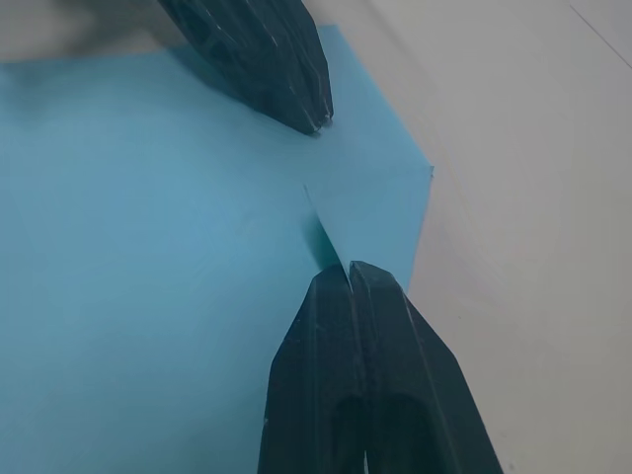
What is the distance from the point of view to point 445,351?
0.065m

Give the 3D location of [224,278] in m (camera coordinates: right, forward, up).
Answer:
(-0.023, 0.095, -0.011)

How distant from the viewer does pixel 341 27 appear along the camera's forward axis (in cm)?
15.5

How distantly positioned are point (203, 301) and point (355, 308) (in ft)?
0.131

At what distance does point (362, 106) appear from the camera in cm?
13.2

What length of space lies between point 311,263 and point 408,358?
0.043 m

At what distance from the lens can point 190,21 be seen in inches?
4.36

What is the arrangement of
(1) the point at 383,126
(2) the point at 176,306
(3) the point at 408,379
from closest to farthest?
1. (3) the point at 408,379
2. (2) the point at 176,306
3. (1) the point at 383,126

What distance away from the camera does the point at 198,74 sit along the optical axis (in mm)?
123

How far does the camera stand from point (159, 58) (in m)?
0.124

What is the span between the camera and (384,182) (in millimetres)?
117

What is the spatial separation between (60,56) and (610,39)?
272 mm

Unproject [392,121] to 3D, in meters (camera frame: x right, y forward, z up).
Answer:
(0.026, 0.132, 0.038)

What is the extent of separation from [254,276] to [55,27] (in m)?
0.108

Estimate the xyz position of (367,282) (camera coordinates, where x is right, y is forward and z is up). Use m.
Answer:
(0.010, 0.077, -0.010)

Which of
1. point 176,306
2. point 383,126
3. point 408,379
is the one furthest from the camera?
point 383,126

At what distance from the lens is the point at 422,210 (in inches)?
4.52

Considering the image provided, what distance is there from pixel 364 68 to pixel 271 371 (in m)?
0.120

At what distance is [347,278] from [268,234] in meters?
0.031

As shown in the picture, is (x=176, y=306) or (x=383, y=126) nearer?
(x=176, y=306)

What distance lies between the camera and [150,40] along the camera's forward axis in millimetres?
126

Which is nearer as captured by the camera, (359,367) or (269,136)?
(359,367)
